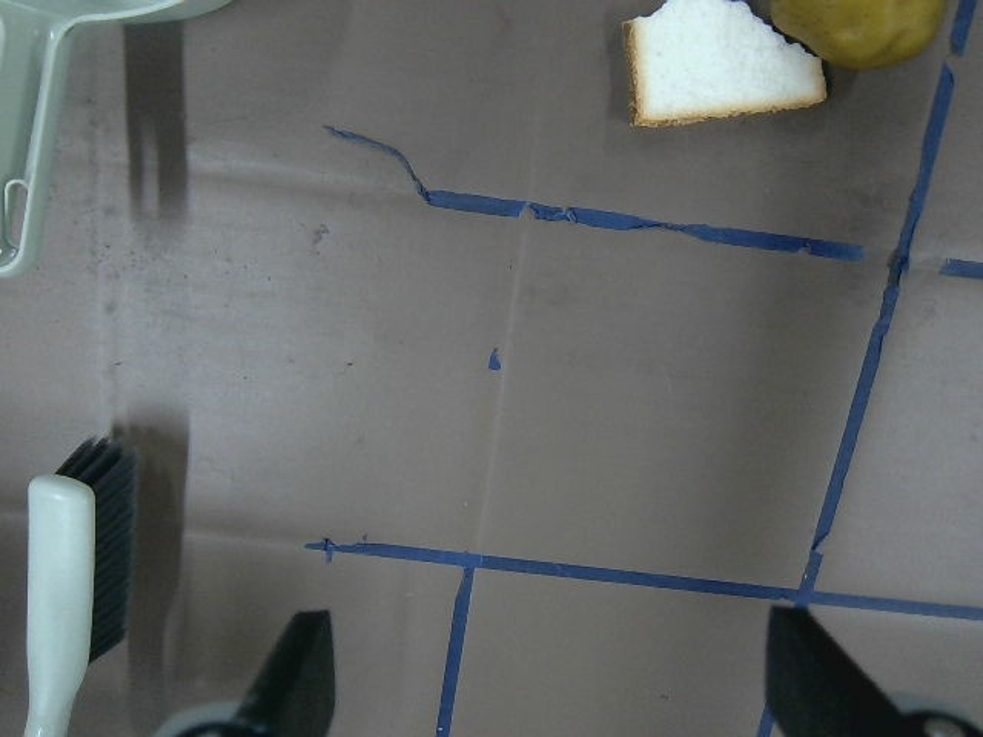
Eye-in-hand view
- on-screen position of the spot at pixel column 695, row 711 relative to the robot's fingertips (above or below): Below
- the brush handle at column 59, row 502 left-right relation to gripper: Left
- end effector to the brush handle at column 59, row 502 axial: 25 centimetres
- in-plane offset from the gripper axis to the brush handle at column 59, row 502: Left: 27 centimetres, down: 5 centimetres
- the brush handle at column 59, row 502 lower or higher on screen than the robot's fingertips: Higher
